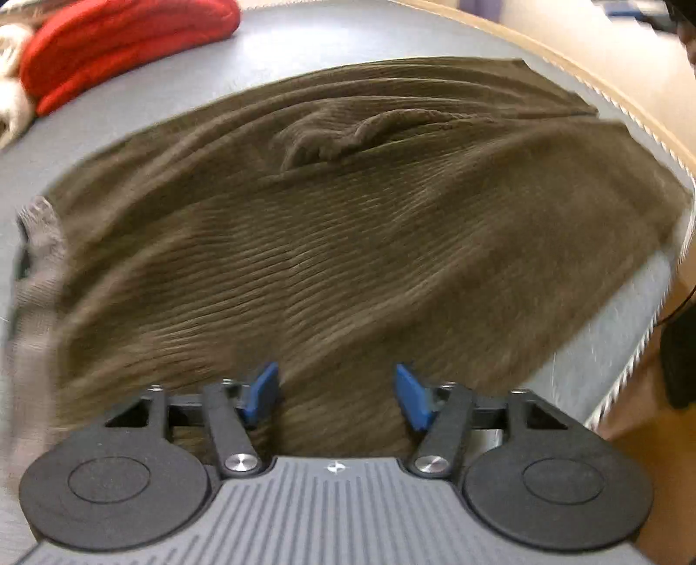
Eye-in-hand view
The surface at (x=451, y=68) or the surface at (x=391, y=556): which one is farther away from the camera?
The surface at (x=451, y=68)

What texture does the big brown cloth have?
Fine ribbed lines

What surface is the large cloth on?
It is spread over a grey, padded-looking surface with a corded edge.

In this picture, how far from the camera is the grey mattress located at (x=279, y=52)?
20.5 inches

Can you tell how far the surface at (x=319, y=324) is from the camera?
7.1 inches

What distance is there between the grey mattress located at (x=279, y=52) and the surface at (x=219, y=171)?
19.3 inches

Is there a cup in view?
No, no cup is visible.

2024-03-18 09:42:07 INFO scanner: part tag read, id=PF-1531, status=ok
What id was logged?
PF-1531

